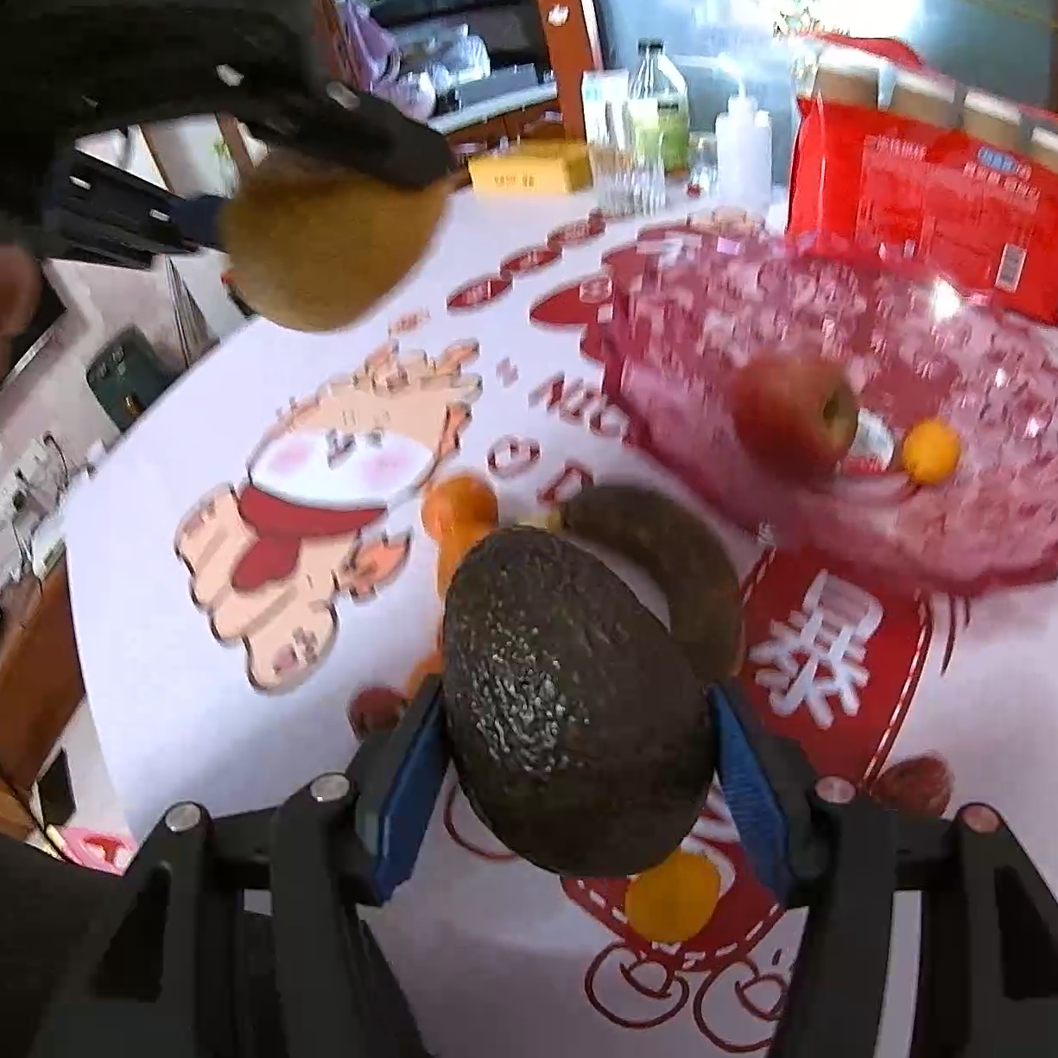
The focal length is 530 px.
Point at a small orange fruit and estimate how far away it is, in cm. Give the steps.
Pixel: (457, 500)
Edge pixels: (421, 515), (495, 496)
Size in pixels = √((495 − 421)² + (515 − 496)²) = 76 px
Physical size ≈ 3.8 cm
Depth = focal length × physical size ÷ size in pixels = 530 × 3.8 ÷ 76 = 26.5 cm
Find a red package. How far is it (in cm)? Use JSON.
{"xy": [956, 180], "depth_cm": 27.0}
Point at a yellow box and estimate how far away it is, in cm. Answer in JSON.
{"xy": [534, 165], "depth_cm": 53.9}
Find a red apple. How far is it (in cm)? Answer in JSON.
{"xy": [793, 406], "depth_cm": 22.2}
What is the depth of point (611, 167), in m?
0.458
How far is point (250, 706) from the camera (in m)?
0.234
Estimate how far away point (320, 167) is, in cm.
9.0
